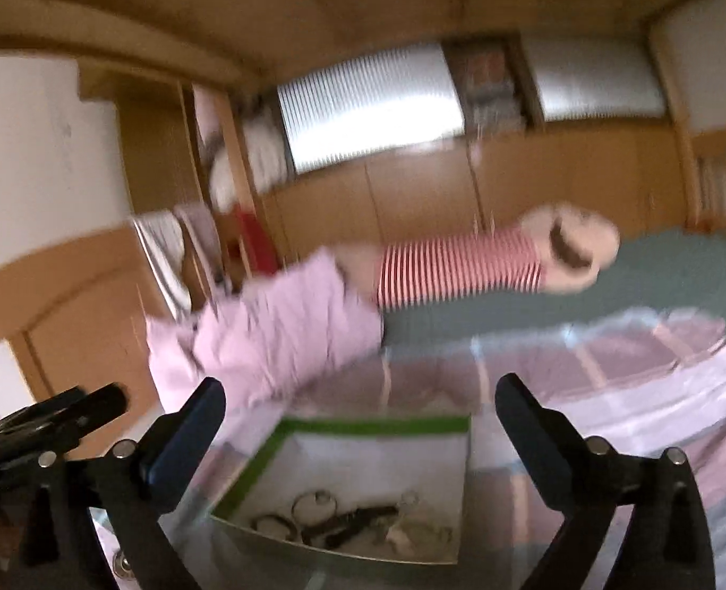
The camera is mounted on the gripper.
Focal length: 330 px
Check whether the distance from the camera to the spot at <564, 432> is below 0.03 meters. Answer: no
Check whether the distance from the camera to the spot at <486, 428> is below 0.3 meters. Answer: no
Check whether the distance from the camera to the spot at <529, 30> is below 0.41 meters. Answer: no
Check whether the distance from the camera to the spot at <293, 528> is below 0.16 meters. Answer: no
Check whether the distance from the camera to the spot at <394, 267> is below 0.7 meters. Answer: no
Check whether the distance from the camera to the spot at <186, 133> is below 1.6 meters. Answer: no
